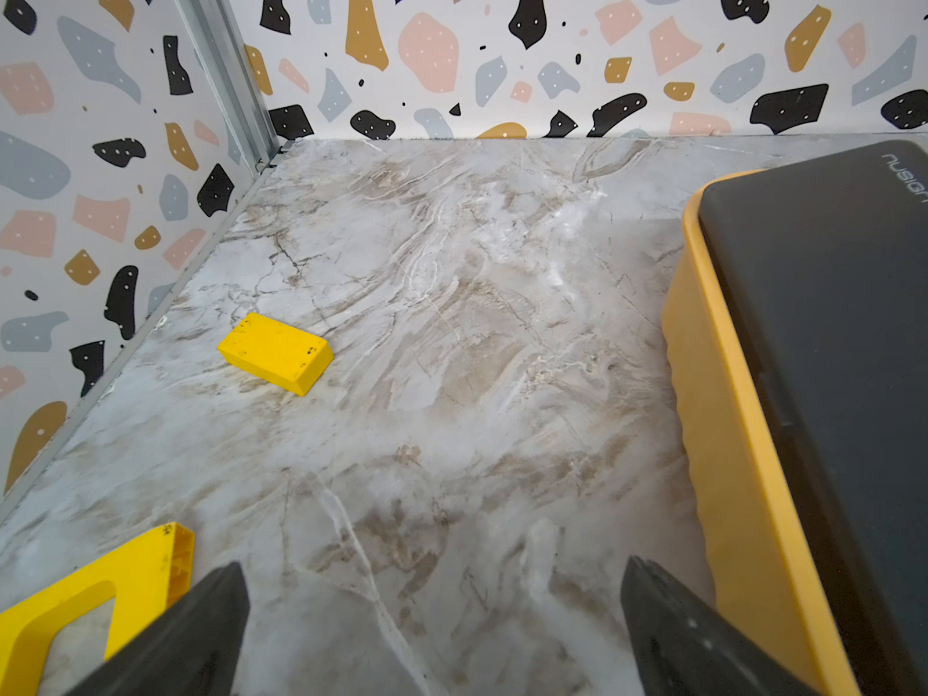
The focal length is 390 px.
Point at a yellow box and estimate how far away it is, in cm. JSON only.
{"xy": [287, 356], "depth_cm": 22.0}
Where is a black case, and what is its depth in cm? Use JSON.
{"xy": [852, 245], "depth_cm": 13.2}
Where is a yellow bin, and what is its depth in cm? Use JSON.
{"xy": [771, 598], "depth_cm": 10.1}
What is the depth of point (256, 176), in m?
0.450
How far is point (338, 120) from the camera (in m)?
0.432
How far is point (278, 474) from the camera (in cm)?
19.2
